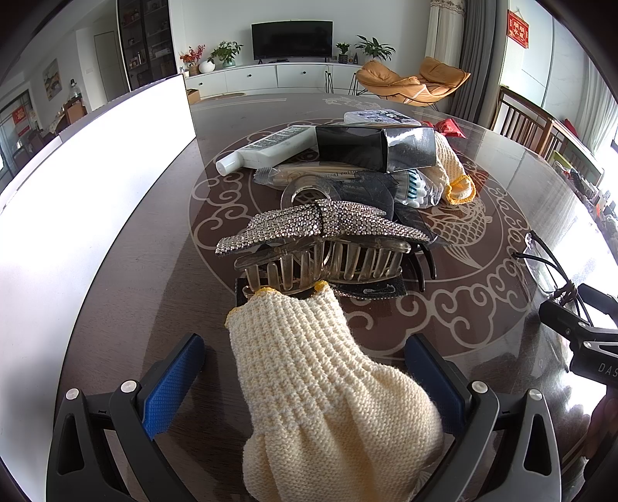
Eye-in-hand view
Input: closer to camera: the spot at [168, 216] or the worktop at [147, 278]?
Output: the worktop at [147, 278]
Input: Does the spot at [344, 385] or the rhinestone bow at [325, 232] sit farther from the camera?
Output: the rhinestone bow at [325, 232]
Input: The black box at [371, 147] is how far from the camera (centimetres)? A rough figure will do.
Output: 15 cm
